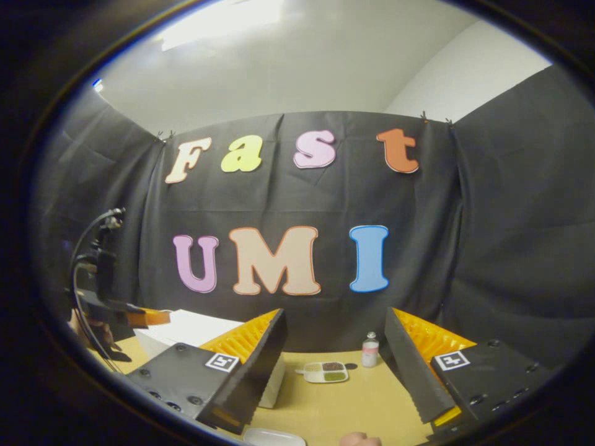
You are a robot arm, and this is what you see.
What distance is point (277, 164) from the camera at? Close to 88.2 centimetres.
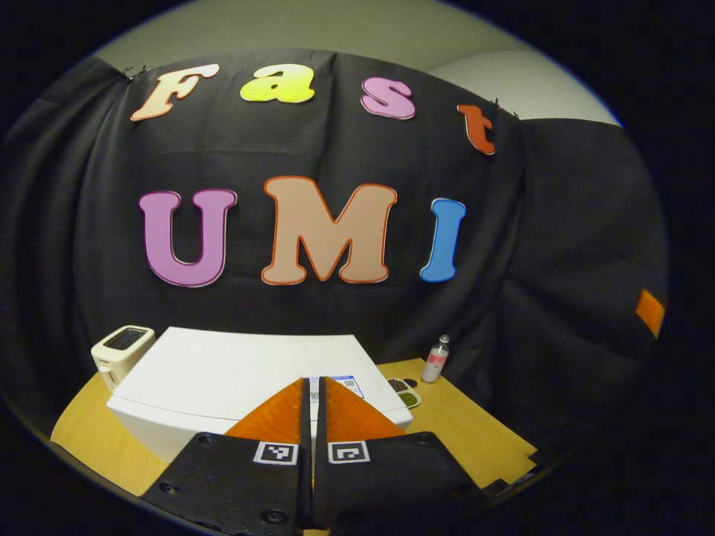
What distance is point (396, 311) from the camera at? Close to 71.4 centimetres.
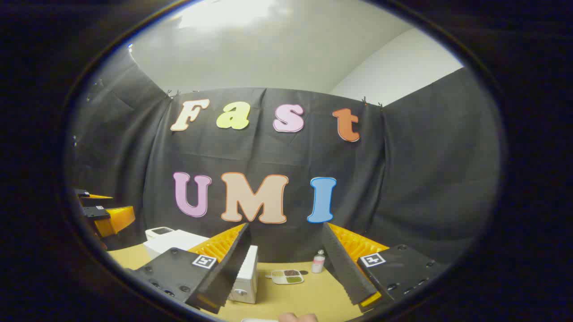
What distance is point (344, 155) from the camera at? Close to 86.5 centimetres.
